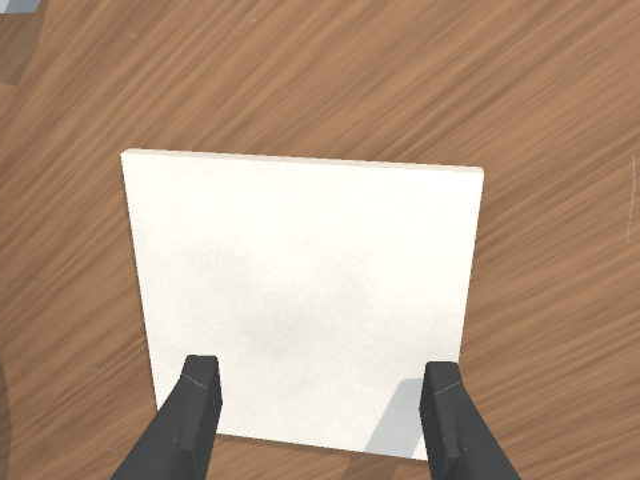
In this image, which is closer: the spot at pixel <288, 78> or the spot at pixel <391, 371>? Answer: spot at pixel <288, 78>
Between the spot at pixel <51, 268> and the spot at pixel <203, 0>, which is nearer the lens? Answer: spot at pixel <203, 0>
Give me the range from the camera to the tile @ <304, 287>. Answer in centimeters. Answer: 13.0
